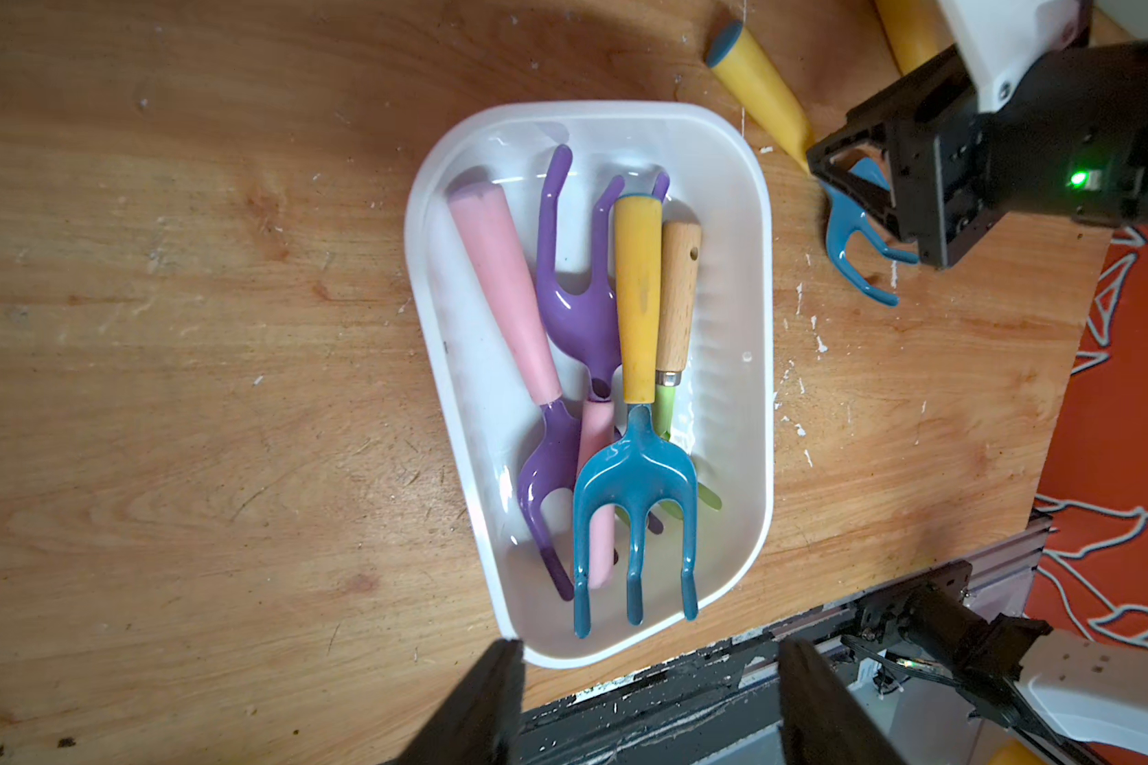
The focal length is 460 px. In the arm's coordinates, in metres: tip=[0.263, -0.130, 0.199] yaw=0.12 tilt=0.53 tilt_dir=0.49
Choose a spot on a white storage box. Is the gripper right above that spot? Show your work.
White storage box: pixel (625, 139)
Where the gripper would land: (481, 412)
Offset right in the picture ≈ 0.069 m
Offset up in the picture ≈ 0.124 m
Picture right, in the arm's axes = (cos(yaw), sin(yaw)) = (cos(0.12), sin(0.12)) = (0.993, 0.120)
Picture up, in the arm's axes = (-sin(yaw), cos(yaw)) = (-0.120, 0.993)
Move = offset right × picture right + offset up × picture up = 0.069 × (0.993, 0.120) + 0.124 × (-0.120, 0.993) = (0.054, 0.131) m
New position = tip + move = (0.263, -0.130) + (0.054, 0.131) = (0.317, 0.001) m
Distance to move = √(0.054² + 0.131²) = 0.142 m
Lined up (within 0.02 m)? 0.142 ≥ 0.02, so no
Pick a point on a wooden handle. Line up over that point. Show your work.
Wooden handle: pixel (680, 242)
Where the gripper would land: (481, 412)
Offset right in the picture ≈ 0.108 m
Offset up in the picture ≈ 0.082 m
Picture right, in the arm's axes = (cos(yaw), sin(yaw)) = (cos(0.12), sin(0.12)) = (0.993, 0.120)
Picture up, in the arm's axes = (-sin(yaw), cos(yaw)) = (-0.120, 0.993)
Move = offset right × picture right + offset up × picture up = 0.108 × (0.993, 0.120) + 0.082 × (-0.120, 0.993) = (0.097, 0.094) m
New position = tip + move = (0.263, -0.130) + (0.097, 0.094) = (0.360, -0.036) m
Distance to move = √(0.097² + 0.094²) = 0.135 m
Already lined up (within 0.02 m)? 0.135 ≥ 0.02, so no
